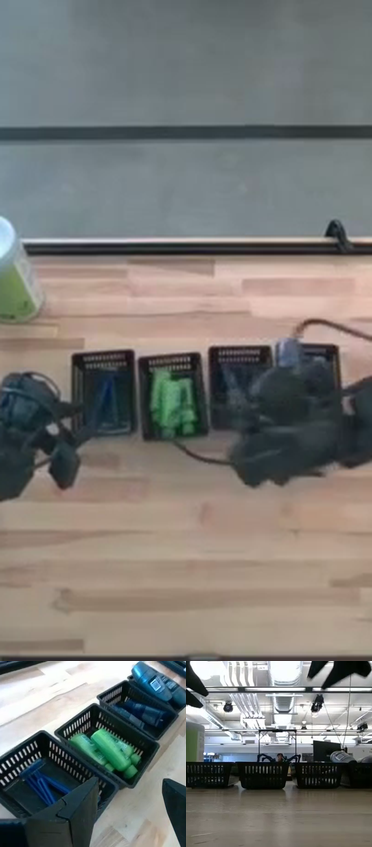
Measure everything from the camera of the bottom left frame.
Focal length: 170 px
(1) What distance is the end basket at (185, 698) from the robot's fingertips in centimetres?
Solution: roughly 38.3 centimetres
(2) aligned with the tube basket at (109, 696) within 2.7 centimetres? Return a boolean.
Solution: false
(3) What is the separation between the fingertips and the shampoo basket at (148, 759) in centimetres?
Solution: roughly 19.7 centimetres
